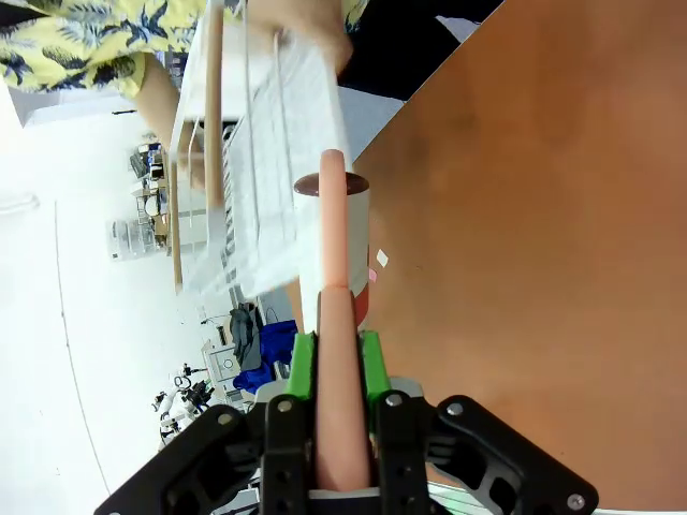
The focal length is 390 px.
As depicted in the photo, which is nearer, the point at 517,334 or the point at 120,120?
the point at 517,334

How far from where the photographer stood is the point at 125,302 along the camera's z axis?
15.772ft

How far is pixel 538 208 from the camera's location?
0.386 m

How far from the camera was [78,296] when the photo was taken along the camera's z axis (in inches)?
178.11

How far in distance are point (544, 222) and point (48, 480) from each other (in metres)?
6.031

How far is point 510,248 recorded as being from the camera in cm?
42.9

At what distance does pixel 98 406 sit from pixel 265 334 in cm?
412.8

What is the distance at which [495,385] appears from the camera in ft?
1.558

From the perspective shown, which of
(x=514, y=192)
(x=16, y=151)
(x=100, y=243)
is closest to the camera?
(x=514, y=192)

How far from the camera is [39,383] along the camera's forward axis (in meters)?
3.925

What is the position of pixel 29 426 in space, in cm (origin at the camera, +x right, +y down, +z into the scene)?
(-425.1, 218.6, 365.3)

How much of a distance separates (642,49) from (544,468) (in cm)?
36.7

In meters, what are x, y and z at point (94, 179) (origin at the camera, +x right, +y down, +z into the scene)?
(-3.645, -1.243, 4.782)

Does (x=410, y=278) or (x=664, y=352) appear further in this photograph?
(x=410, y=278)

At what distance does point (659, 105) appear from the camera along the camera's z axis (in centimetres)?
24.0

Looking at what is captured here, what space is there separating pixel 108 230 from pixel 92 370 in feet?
6.621

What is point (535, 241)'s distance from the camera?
0.397m

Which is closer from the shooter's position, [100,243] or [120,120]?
[120,120]

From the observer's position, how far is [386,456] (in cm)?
9.1

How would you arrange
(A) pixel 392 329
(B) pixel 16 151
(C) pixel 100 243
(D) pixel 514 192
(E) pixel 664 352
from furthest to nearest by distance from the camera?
1. (C) pixel 100 243
2. (B) pixel 16 151
3. (A) pixel 392 329
4. (D) pixel 514 192
5. (E) pixel 664 352

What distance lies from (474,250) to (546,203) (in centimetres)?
12.4

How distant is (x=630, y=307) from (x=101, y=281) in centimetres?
575.9

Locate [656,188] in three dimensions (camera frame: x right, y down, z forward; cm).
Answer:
(28.0, -6.9, 26.4)
